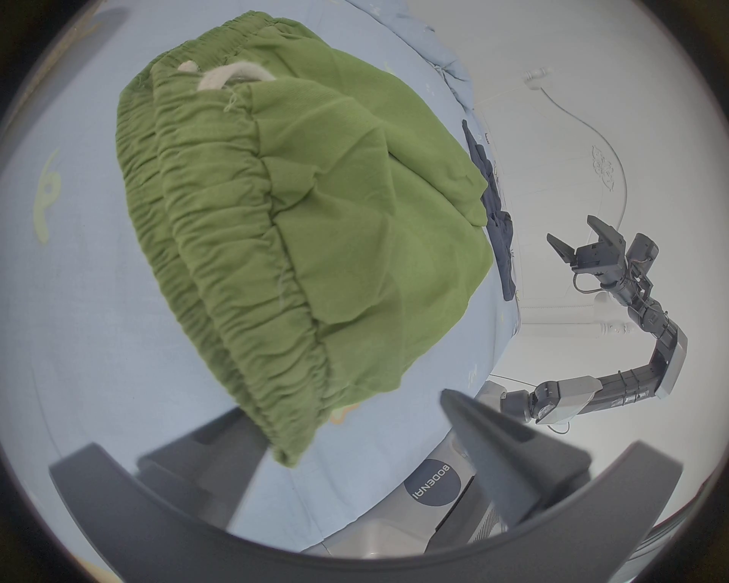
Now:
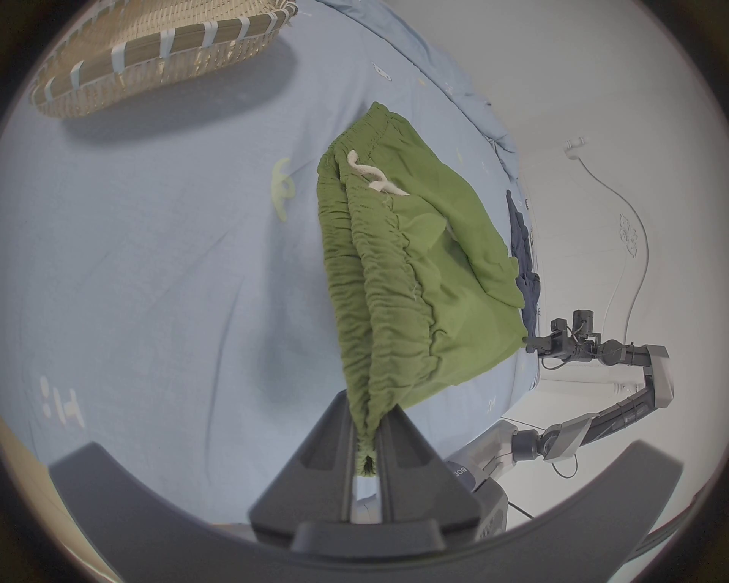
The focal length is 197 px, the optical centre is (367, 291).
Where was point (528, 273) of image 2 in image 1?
[497, 212]
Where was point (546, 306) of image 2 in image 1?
[519, 247]
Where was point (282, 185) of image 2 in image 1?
moved
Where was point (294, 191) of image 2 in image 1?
moved
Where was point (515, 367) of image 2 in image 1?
[494, 320]
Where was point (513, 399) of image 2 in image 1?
[496, 355]
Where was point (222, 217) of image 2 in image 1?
out of view
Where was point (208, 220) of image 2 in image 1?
out of view
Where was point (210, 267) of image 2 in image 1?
out of view
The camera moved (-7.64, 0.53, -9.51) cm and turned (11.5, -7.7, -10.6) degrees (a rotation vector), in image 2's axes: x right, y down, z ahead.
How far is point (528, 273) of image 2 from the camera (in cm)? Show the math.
Match in image 1: (497, 212)
Lens distortion: too large to triangulate
Depth ≈ 59.4 cm
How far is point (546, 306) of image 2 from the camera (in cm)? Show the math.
Match in image 1: (519, 247)
Lens distortion: too large to triangulate
Depth ≈ 76.6 cm
